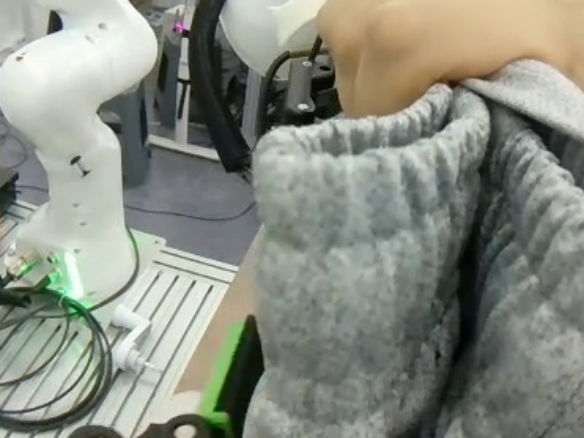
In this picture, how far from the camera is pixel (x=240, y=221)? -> About 2274 millimeters from the camera.
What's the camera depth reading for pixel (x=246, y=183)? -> Its depth is about 2508 millimeters.
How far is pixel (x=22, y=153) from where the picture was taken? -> About 2589 millimeters from the camera.
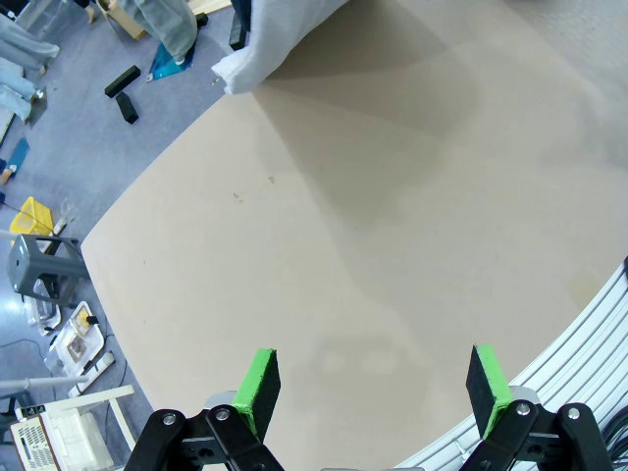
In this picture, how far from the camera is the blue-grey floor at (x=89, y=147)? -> About 1843 millimeters from the camera.
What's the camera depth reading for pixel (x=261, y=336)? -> Its depth is about 452 millimeters.
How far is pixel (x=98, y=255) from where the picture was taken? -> About 559 millimeters from the camera.
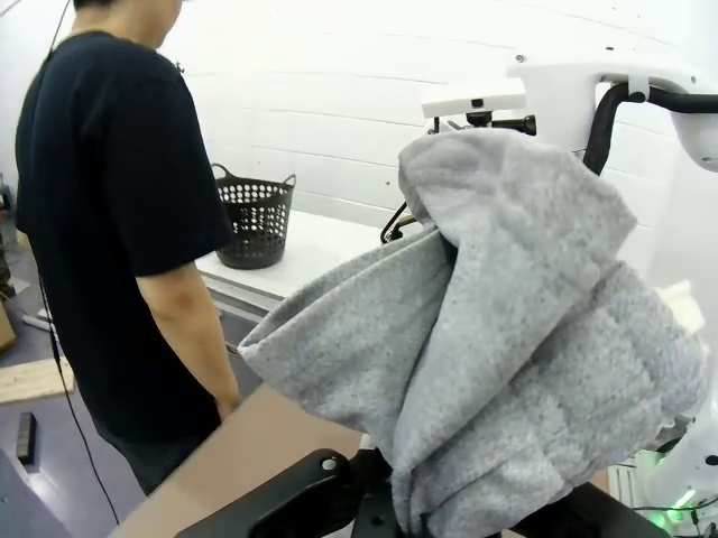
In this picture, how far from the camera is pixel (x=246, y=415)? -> About 573 millimeters from the camera.
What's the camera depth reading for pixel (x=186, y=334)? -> Its depth is about 449 millimeters.
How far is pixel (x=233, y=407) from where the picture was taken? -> About 572 millimeters from the camera.
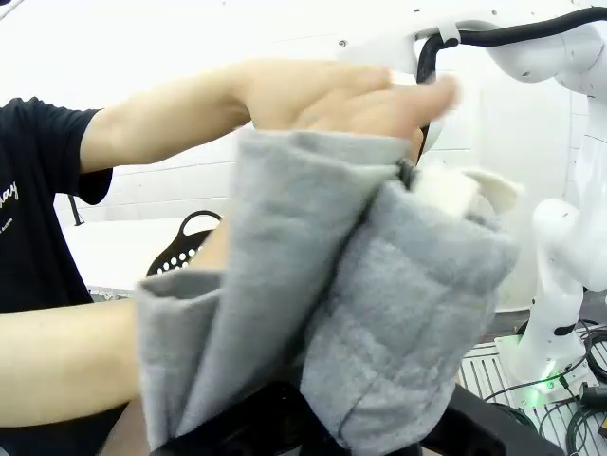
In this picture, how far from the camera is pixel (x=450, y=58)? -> About 1339 millimeters from the camera.
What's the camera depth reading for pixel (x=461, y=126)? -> Its depth is about 1451 millimeters.
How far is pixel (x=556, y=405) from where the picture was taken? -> About 521 millimeters from the camera.
